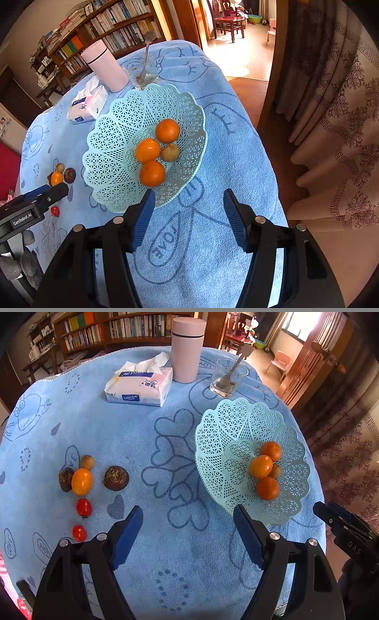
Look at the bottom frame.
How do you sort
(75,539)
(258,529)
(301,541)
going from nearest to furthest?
(258,529), (75,539), (301,541)

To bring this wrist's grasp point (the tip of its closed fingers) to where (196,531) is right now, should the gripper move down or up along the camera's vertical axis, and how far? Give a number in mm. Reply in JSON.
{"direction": "down", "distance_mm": 57}

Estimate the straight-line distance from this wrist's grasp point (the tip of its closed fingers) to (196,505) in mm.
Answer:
84

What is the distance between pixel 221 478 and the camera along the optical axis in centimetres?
22.4

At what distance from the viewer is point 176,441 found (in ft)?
0.796

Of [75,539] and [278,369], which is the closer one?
[75,539]

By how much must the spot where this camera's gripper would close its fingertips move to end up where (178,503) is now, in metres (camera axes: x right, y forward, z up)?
(-0.015, 0.080, -0.018)

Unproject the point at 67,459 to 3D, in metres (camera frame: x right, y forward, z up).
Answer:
(-0.231, 0.208, 0.017)

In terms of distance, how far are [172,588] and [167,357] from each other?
43.3cm

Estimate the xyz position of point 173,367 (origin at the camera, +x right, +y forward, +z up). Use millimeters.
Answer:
(-33, 268, 224)

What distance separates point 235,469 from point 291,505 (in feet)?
0.380

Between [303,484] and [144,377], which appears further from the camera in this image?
[144,377]

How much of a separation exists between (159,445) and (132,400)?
4.40 inches

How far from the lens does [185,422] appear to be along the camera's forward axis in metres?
0.257

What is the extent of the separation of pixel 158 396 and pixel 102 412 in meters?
0.125

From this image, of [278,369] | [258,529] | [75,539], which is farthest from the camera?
[278,369]

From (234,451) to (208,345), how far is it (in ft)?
4.015

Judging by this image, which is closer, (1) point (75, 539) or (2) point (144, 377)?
(1) point (75, 539)

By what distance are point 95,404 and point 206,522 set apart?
32.7 centimetres

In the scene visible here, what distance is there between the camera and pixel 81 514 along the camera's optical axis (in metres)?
0.169

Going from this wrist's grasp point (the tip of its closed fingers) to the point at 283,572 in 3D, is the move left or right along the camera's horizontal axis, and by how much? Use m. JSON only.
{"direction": "right", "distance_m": 0.044}

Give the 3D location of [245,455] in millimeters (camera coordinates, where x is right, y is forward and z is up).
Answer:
(102, 246, 23)

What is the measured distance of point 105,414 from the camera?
0.248 metres

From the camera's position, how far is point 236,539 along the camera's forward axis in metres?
0.198

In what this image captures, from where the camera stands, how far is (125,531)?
3.15 inches

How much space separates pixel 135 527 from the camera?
0.097m

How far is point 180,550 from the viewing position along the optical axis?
187 millimetres
